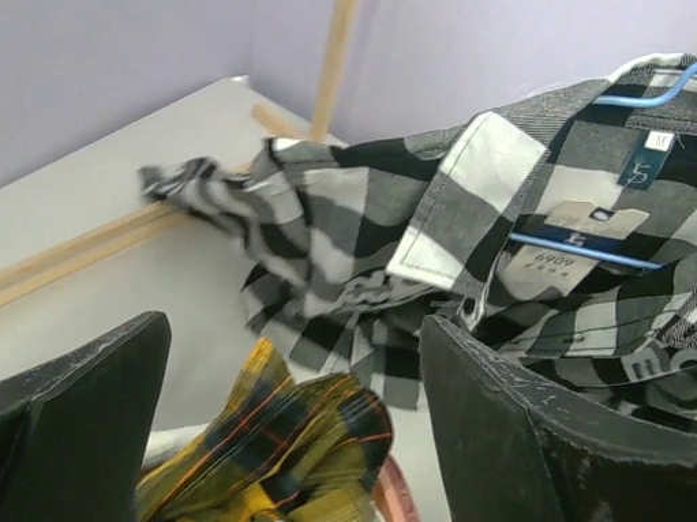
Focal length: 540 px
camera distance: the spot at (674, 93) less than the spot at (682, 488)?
no

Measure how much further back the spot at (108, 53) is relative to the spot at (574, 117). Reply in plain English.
Roughly 42.5 centimeters.

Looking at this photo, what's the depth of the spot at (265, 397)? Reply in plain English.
That's 30.1 centimeters.

